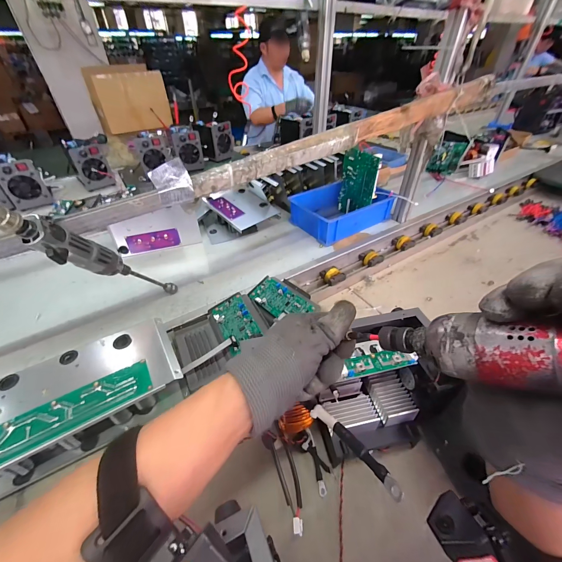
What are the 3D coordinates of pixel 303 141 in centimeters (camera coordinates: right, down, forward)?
(4.3, -26.3, 50.7)

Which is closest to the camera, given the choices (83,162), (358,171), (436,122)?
(436,122)

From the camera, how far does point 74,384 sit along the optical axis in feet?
1.393

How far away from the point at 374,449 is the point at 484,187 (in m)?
1.326

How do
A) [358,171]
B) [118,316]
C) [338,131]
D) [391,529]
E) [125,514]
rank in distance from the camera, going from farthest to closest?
[358,171] → [118,316] → [338,131] → [391,529] → [125,514]

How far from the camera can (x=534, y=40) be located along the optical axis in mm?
1589

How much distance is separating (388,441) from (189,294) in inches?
19.64

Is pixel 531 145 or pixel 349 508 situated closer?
pixel 349 508

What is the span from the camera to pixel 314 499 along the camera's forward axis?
0.350m

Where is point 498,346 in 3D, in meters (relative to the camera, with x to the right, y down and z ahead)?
(0.112, 0.034, 0.139)

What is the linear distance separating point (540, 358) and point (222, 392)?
0.183 metres

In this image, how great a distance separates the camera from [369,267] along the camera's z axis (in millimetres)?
805

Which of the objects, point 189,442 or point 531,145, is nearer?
point 189,442

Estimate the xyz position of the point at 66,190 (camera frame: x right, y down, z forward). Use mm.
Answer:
(-964, -407, 1214)

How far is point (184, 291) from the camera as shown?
65.8 centimetres

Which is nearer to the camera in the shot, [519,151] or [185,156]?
[185,156]

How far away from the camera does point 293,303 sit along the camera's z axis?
559mm

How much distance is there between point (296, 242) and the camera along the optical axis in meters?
0.811

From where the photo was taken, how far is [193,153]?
1.246 meters

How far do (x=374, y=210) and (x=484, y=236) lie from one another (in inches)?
19.32

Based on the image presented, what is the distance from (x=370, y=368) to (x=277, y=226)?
63.4 centimetres

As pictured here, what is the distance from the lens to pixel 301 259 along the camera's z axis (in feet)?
2.437

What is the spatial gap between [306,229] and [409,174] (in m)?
0.349
